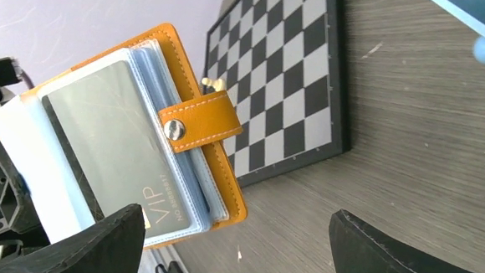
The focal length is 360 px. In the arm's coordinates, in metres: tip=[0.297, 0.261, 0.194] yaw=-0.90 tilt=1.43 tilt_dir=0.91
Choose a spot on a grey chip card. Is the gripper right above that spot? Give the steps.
Grey chip card: at (94, 108)
Spot straight below the gripper: (469, 257)
Gap right in the image ≈ -0.042 m
Gap up in the image ≈ 0.055 m
Image right, in the arm's axes = (cos(yaw), sin(yaw)) = (cos(-0.90), sin(-0.90)) = (0.622, -0.783)
Image up, in the arm's axes = (-sin(yaw), cos(yaw)) = (0.783, 0.622)
Move = gap right · image right + gap up · image up = -0.042 · (0.622, -0.783) + 0.055 · (0.783, 0.622) = (0.017, 0.067) m
New position = tip + move = (0.297, 0.261) + (0.017, 0.067) = (0.314, 0.328) m
Length of the move = √(0.017² + 0.067²) = 0.069 m
Lined up (within 0.02 m)? 0.069 ≥ 0.02, so no
